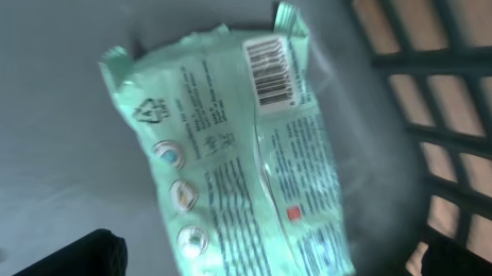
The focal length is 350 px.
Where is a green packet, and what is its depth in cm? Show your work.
Pixel: (214, 100)
Opposite edges: (157, 189), (328, 144)
Apparent size = √((328 - 157)² + (189 - 144)²) = 177 px
Real size ≈ 6.7 cm
Distance from the camera = focal length · real size / apparent size = 350 · 6.7 / 177 = 13.2 cm
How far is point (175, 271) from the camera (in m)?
0.161
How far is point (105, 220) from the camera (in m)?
0.149
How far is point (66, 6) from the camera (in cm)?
12.9
